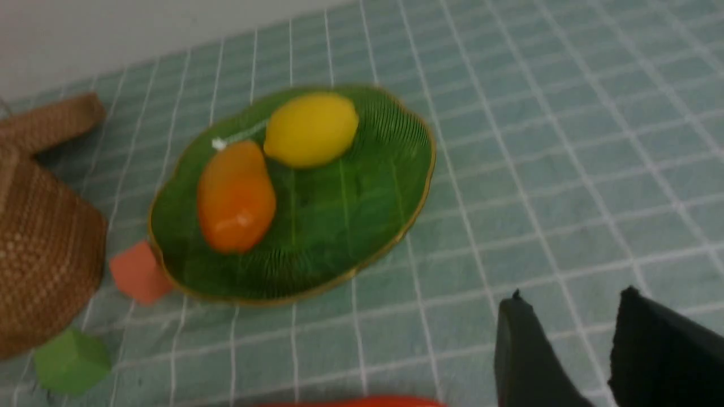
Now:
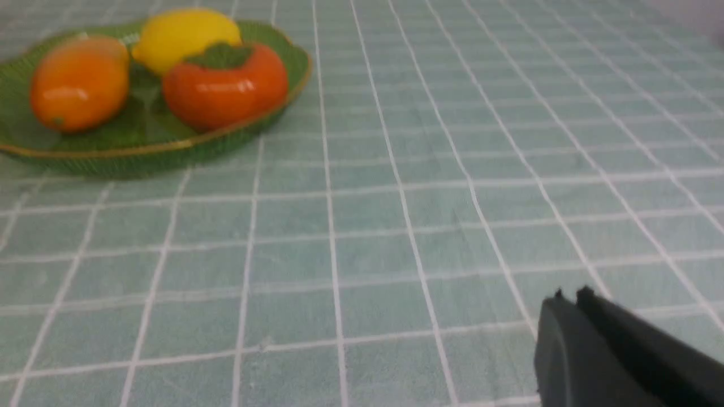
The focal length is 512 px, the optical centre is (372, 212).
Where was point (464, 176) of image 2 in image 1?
[619, 248]
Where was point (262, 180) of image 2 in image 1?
[421, 283]
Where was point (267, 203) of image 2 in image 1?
[433, 311]
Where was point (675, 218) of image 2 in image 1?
out of view
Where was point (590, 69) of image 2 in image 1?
out of view
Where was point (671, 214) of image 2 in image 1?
out of view
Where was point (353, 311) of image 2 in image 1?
out of view
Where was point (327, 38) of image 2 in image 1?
[434, 62]
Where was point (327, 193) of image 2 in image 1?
[487, 292]
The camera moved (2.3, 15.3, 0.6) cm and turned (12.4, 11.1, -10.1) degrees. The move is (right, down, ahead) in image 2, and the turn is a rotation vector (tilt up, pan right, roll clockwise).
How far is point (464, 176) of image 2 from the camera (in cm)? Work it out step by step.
Match in image 1: (619, 248)
Lens distortion: small
Without the rotation = (619, 248) rotated by (-12.4, -11.1, 10.1) degrees = (495, 390)
Parallax in y = 390 - 176 = 214 px
Pixels from centre = 390 - 212 = 178 px
Depth = (focal length * move down - pixels from centre * move ahead) / parallax = (512 * 15.3 - 178 * 0.6) / 214 = (7833.6 - 106.8) / 214 = 7726.8 / 214 = 36.1 cm
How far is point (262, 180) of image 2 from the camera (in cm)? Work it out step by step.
Match in image 1: (421, 283)
Lens distortion: small
Without the rotation = (421, 283) rotated by (-12.4, -11.1, 10.1) degrees = (297, 401)
Parallax in y = 401 - 180 = 221 px
Pixels from centre = 401 - 212 = 189 px
Depth = (focal length * move down - pixels from centre * move ahead) / parallax = (512 * 15.3 - 189 * 0.6) / 221 = (7833.6 - 113.4) / 221 = 7720.2 / 221 = 34.9 cm
